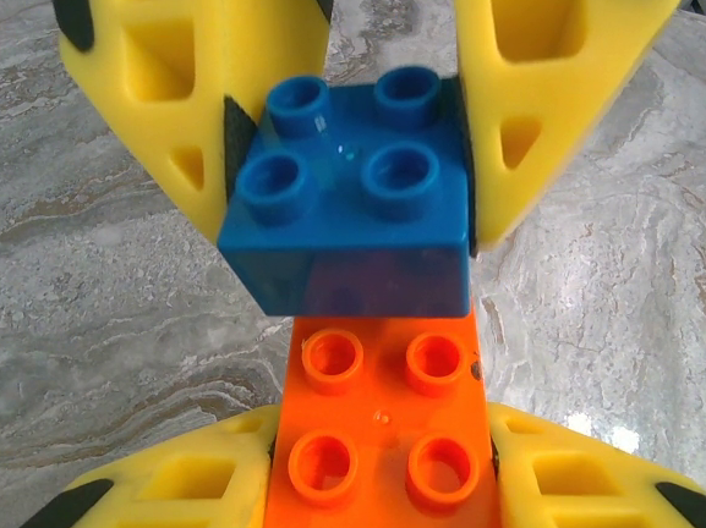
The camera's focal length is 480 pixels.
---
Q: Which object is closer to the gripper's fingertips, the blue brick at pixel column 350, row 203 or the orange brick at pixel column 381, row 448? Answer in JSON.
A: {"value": "orange brick"}
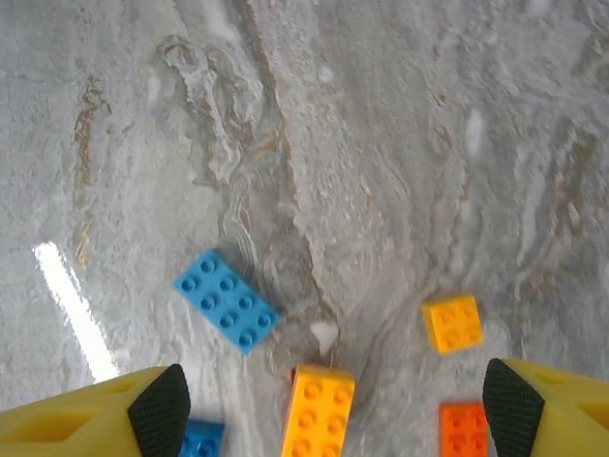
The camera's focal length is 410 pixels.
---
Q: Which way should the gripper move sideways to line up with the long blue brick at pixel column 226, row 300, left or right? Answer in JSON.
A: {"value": "left"}
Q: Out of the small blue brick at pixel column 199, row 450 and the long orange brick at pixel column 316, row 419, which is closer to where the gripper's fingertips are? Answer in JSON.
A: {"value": "long orange brick"}
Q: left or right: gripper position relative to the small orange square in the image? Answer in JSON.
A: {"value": "left"}
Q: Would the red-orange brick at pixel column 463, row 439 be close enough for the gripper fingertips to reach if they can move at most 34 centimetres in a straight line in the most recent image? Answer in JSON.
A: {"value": true}
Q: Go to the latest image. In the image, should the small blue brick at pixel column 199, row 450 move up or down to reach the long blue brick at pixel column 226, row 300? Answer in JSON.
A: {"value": "up"}
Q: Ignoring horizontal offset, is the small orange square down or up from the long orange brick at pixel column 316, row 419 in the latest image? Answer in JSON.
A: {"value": "up"}
